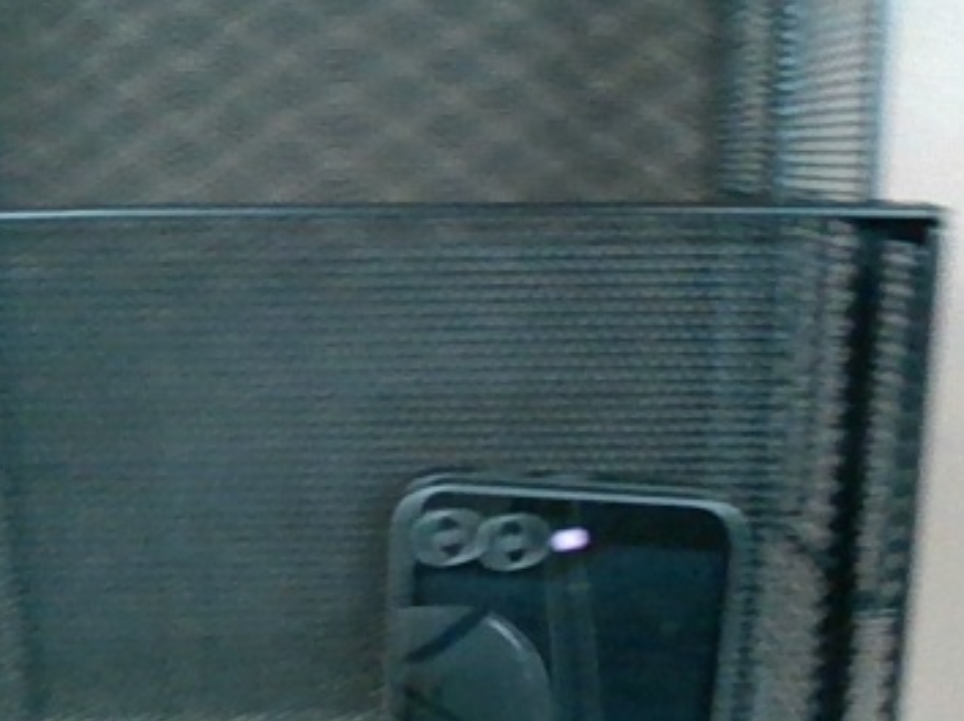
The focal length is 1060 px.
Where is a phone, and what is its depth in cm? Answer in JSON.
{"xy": [561, 610], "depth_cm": 23.0}
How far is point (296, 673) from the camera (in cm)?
37.7
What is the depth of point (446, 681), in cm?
23.5
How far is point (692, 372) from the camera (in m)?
0.353
